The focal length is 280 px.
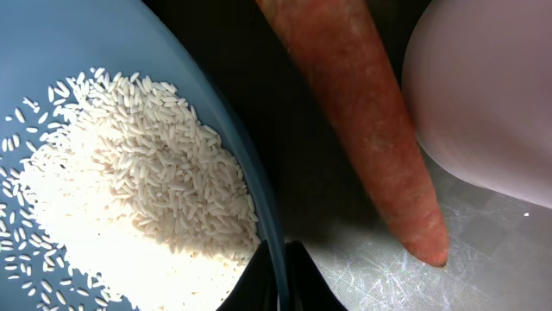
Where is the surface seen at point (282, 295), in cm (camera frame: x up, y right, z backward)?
(-3.7, 0.1, -7.4)

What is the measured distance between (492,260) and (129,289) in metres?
0.15

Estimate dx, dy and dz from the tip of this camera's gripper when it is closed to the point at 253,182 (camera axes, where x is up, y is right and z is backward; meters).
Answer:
(0.024, -0.008, -0.003)

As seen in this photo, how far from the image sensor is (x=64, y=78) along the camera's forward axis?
4.53 inches

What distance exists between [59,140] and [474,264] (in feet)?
0.57

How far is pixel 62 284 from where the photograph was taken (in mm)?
135

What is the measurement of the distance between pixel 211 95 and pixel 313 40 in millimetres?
41

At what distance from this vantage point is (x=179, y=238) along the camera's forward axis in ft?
0.36

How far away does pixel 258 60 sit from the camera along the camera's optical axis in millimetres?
104

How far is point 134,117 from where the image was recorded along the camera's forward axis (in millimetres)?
108

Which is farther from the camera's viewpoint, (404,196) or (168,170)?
(168,170)

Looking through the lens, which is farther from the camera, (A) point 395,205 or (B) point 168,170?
(B) point 168,170

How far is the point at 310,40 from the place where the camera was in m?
0.08

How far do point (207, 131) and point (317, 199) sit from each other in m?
0.05

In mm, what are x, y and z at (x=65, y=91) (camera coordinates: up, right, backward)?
(27, -89, -116)

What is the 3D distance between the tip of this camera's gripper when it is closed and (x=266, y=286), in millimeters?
30

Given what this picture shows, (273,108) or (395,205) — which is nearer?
(395,205)

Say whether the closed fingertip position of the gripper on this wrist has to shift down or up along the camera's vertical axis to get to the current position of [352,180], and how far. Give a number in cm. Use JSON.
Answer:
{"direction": "up", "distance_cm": 2.5}

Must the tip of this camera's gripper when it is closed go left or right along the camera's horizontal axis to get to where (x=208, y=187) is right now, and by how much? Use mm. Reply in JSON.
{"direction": "left", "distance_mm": 25}

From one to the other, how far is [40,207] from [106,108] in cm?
6.3

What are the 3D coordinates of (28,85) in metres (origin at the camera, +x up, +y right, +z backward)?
(0.031, -0.108, -0.119)

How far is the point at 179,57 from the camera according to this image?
0.10m

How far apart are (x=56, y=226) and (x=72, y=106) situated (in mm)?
57

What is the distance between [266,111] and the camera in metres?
0.11

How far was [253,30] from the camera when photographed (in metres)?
0.10
